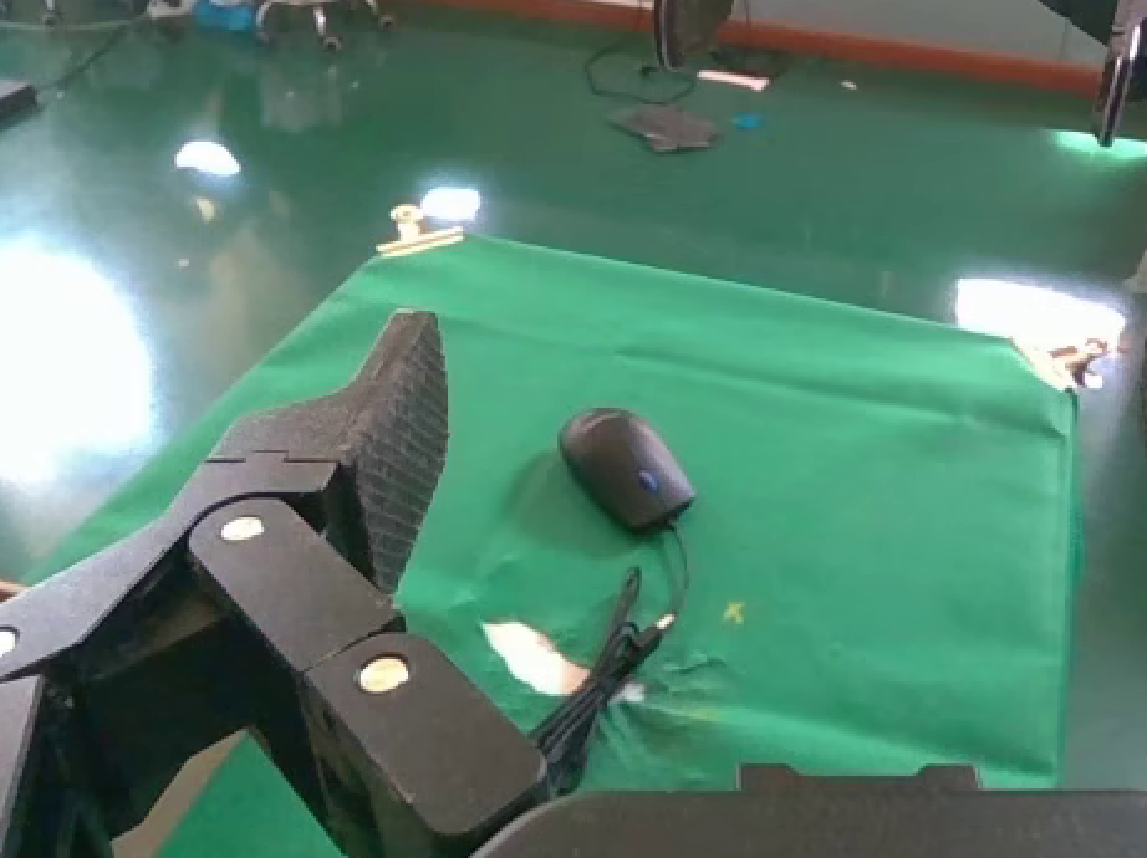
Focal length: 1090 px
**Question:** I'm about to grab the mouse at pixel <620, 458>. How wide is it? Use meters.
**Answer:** The width across the mouse at pixel <620, 458> works out to 0.057 m.

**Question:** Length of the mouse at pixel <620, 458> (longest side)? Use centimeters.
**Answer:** The maximum extent of the mouse at pixel <620, 458> is roughly 9.7 cm.

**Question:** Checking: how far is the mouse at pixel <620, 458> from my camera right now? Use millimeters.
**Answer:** Along the camera's viewing axis, the mouse at pixel <620, 458> is 698 mm out.

